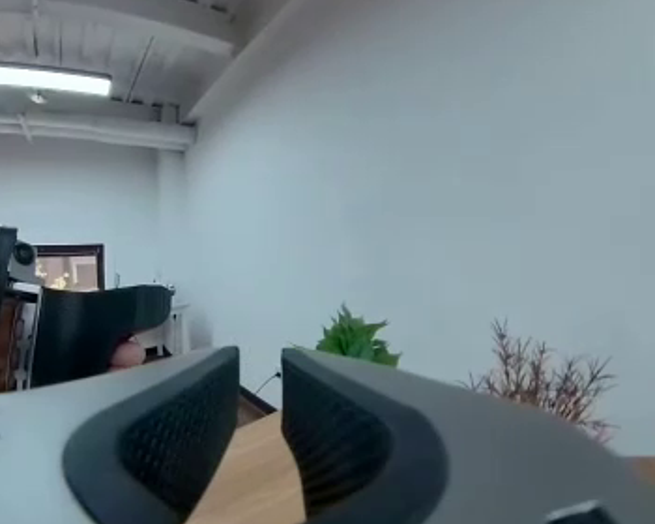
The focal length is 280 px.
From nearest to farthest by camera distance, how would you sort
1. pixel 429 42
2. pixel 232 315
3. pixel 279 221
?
1. pixel 429 42
2. pixel 279 221
3. pixel 232 315

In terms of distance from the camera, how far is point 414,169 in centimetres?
123.1

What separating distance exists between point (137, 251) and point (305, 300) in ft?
9.235

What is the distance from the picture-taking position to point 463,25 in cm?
89.9

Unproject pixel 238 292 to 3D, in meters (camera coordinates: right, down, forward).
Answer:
(-0.754, 0.283, 2.372)

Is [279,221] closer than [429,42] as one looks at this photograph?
No

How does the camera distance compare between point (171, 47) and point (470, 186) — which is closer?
point (470, 186)

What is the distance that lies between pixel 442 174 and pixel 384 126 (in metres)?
0.374

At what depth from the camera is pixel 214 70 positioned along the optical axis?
6.673ft

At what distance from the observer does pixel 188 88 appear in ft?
8.120

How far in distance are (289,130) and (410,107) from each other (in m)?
0.850

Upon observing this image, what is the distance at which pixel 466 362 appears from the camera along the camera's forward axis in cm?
120.7

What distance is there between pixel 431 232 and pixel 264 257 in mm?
1234

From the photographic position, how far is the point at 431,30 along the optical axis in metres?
0.997

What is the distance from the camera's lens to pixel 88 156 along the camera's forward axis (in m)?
2.580

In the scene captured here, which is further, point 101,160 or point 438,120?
point 101,160

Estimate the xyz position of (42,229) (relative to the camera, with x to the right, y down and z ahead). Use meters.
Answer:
(-3.424, -0.263, 2.316)

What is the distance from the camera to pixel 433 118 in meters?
1.117

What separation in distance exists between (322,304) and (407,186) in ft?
2.770

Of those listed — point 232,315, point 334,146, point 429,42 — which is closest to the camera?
point 429,42

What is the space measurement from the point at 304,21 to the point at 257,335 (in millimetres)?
2356

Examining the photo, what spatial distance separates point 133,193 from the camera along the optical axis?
309.9cm

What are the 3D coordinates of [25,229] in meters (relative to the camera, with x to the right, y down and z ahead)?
(-3.574, -0.242, 2.157)
